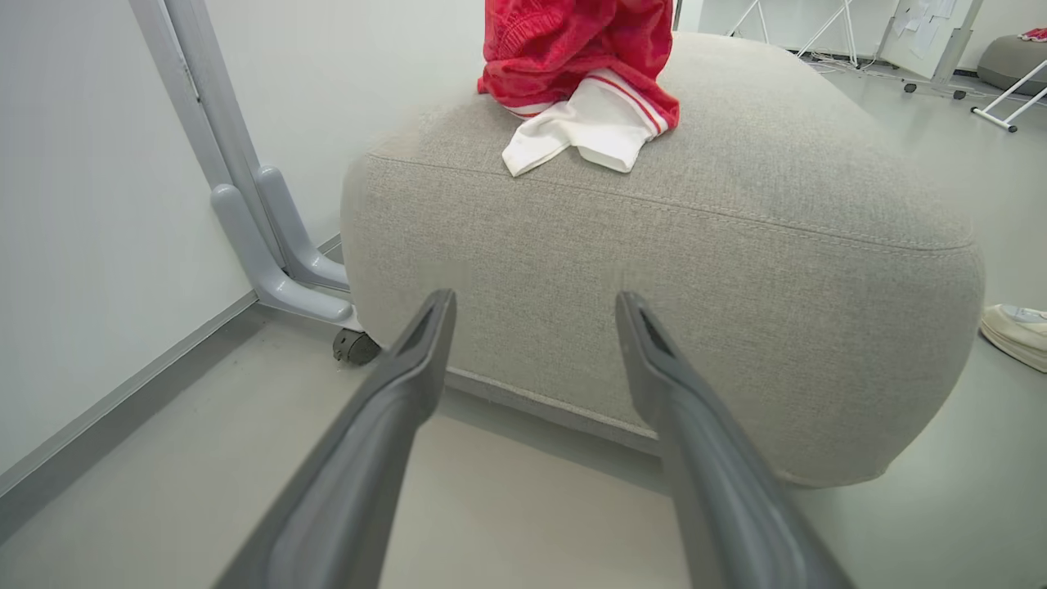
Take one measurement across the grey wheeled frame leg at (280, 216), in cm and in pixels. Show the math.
True size ≈ 17.5 cm
Endpoints: (255, 178), (328, 287)
Apparent size = sqrt((328 - 255)^2 + (287 - 178)^2) = 131 px
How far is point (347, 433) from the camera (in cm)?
7.1
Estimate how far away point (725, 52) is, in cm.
56.3
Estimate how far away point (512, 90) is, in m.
0.32
